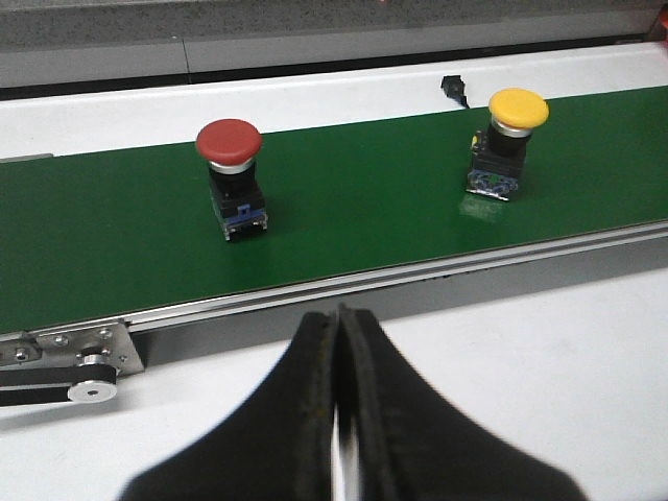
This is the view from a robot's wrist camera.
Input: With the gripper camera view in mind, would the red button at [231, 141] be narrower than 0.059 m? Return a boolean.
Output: True
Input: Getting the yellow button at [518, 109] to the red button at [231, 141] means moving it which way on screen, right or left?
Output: Left
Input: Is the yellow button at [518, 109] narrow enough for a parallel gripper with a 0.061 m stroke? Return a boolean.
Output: True
